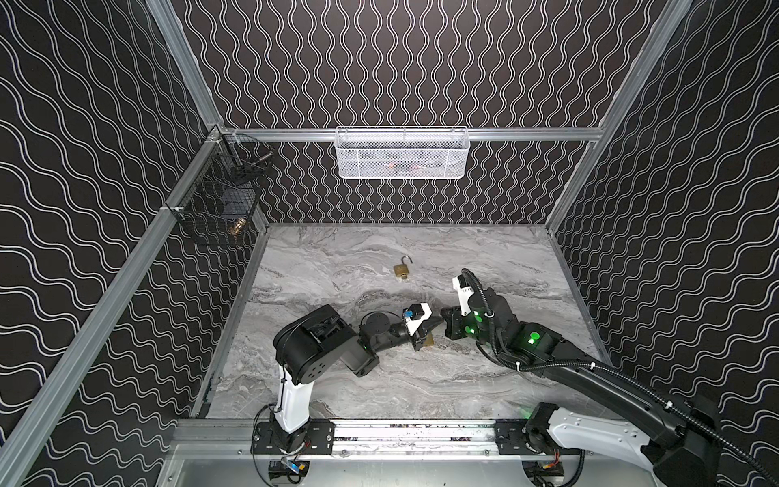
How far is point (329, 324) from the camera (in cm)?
59.0
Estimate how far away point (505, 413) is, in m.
0.805
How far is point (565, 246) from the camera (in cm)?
119.0
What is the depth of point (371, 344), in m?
0.713
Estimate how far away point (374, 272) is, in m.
1.085
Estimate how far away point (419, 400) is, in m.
0.819
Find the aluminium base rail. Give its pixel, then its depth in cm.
(356, 443), 76.0 cm
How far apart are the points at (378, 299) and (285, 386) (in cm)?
49.7
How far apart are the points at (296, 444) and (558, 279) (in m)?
0.956
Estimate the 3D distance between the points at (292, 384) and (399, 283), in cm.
57.7
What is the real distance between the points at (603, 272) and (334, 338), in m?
0.887
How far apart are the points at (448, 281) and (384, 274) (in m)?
0.225
